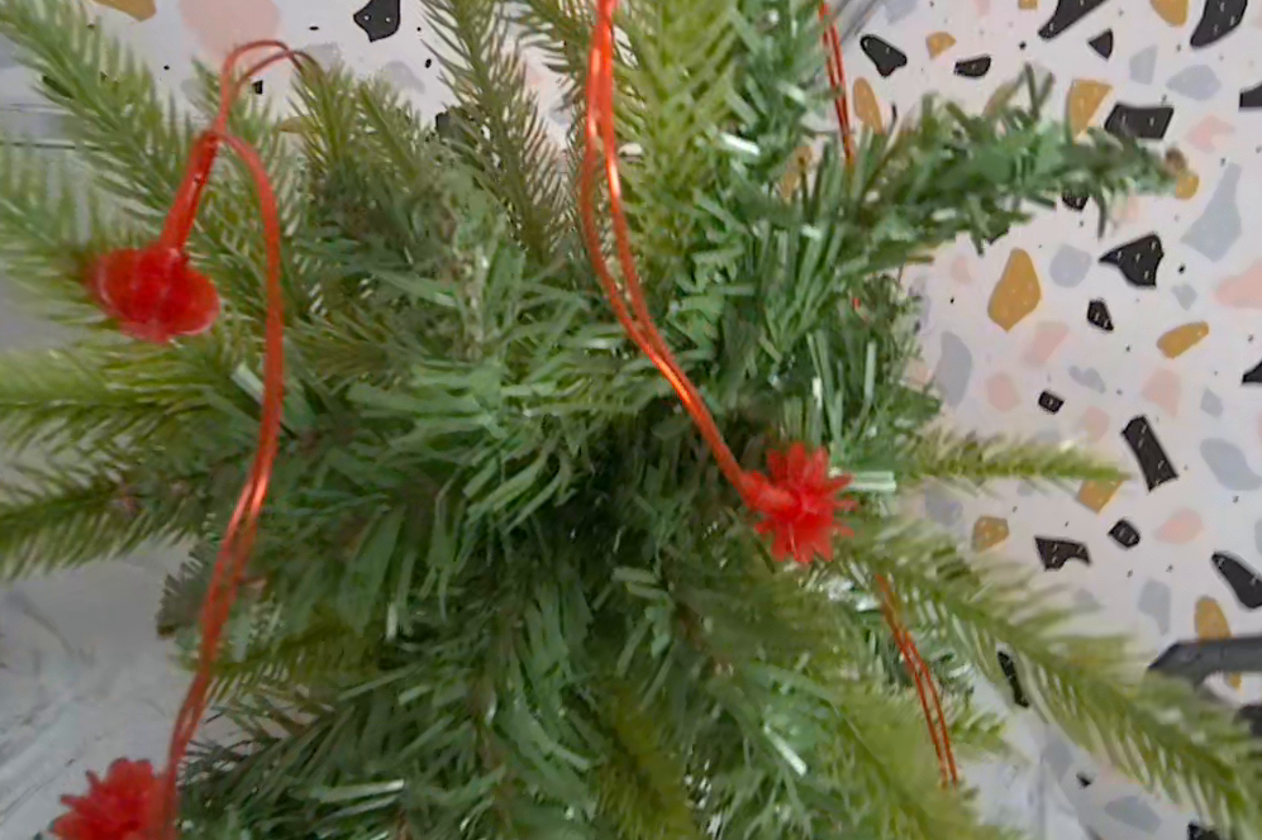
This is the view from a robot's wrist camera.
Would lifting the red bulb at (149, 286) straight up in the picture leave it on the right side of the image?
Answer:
no
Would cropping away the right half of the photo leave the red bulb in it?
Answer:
yes
